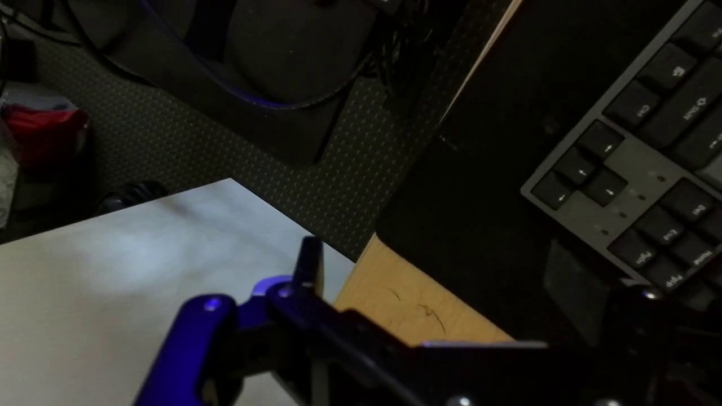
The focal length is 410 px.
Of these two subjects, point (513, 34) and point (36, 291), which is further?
point (36, 291)

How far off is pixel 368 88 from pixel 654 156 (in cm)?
91.6

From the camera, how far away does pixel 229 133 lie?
4.190 ft

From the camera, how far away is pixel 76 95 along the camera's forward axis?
55.94 inches

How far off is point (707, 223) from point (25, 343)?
788 millimetres

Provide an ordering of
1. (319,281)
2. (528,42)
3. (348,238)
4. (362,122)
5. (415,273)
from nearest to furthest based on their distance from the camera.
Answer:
(319,281) → (528,42) → (415,273) → (362,122) → (348,238)

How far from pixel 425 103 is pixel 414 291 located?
798mm

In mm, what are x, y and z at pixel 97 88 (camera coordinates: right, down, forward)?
(-883, -392, 1384)

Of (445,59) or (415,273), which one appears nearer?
(415,273)

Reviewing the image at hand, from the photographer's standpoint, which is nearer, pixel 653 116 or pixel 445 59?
pixel 653 116

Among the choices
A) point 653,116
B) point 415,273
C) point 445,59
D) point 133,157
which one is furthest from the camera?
point 133,157

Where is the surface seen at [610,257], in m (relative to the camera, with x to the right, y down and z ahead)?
(0.159, 0.033, 0.265)

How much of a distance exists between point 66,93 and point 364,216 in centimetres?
113.1

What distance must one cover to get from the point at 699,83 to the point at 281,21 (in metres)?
0.30

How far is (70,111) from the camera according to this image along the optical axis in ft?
4.39

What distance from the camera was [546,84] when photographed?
0.27 meters

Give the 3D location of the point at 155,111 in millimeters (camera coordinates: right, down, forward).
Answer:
(-665, -303, 1339)

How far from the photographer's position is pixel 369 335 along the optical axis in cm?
9.0

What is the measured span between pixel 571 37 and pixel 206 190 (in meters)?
1.10

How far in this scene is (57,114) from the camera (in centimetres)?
130.3

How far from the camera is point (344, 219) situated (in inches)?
48.59

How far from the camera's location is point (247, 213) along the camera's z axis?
3.941 feet

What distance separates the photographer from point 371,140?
1.14 meters
